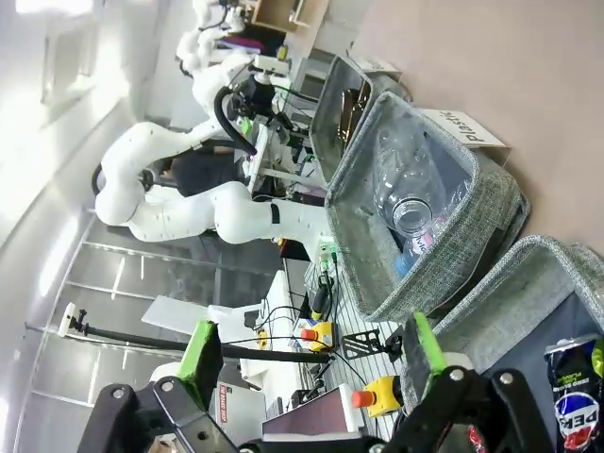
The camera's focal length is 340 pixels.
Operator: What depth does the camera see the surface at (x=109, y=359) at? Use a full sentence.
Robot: The depth of the surface at (x=109, y=359) is 2811 millimeters.
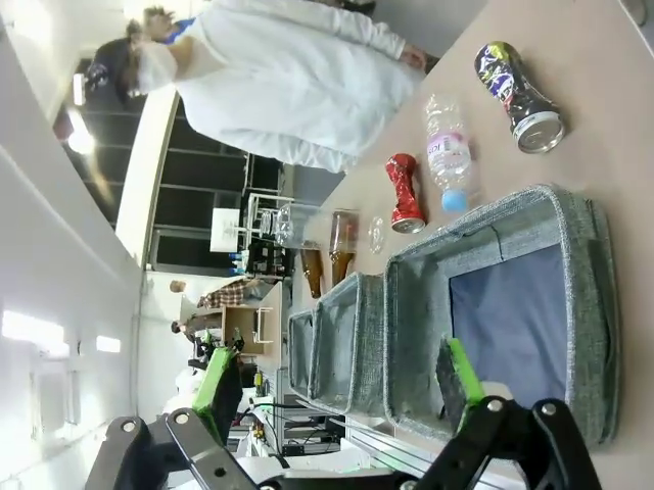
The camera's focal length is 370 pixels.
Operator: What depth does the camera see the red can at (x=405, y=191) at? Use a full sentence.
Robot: The depth of the red can at (x=405, y=191) is 555 millimeters.
